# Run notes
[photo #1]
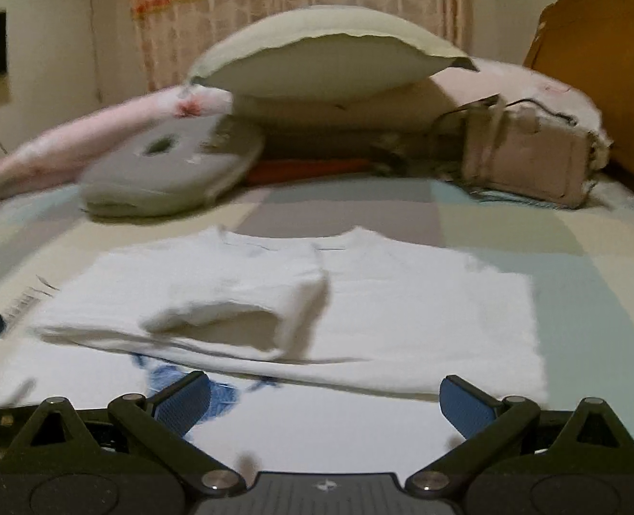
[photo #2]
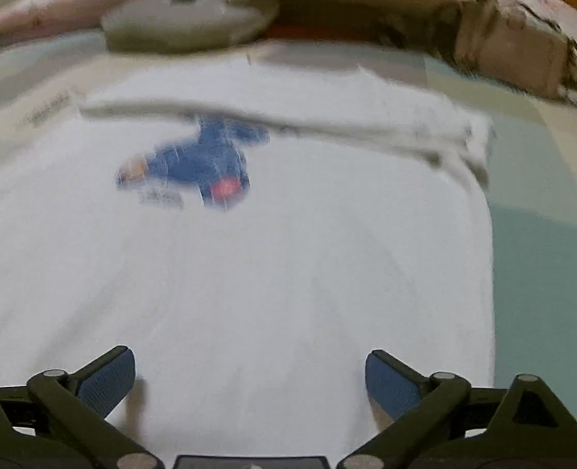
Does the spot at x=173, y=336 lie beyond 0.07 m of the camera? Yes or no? yes
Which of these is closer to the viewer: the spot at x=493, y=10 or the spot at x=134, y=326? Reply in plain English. The spot at x=134, y=326 is nearer.
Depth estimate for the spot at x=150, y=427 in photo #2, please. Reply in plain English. Its depth is about 0.131 m.
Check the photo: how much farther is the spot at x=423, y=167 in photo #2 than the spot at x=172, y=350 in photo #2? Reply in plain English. I'd say 0.127 m.
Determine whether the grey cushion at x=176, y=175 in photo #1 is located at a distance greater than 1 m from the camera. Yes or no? no
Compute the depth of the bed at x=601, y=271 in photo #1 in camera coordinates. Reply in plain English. Depth: 0.287 m.
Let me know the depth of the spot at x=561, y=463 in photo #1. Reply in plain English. The depth is 0.048 m.
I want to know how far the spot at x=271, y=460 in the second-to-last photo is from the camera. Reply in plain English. Around 0.155 m.
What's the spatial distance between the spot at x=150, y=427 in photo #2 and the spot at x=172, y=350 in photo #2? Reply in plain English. They're about 0.038 m apart.
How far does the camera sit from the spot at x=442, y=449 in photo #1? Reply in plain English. It's 0.151 m away.
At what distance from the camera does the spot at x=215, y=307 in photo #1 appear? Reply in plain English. I'd say 0.213 m.
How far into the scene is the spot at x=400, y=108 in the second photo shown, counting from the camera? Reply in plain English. Looks like 0.373 m.
